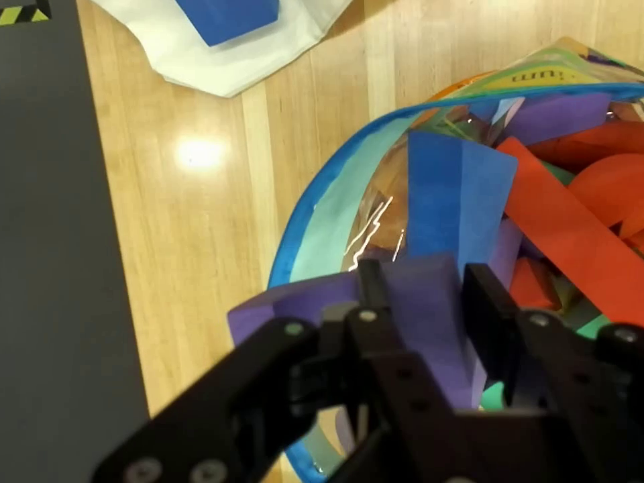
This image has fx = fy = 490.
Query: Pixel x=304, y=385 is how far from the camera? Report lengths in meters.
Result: It's 0.115 m away.
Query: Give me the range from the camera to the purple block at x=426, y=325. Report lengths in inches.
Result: It's 6.0 in away.
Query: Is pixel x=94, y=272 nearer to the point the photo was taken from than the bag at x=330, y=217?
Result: no
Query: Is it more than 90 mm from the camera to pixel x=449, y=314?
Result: yes
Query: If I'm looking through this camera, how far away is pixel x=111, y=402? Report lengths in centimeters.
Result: It's about 205.8 cm away.
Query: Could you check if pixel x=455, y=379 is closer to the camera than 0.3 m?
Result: yes
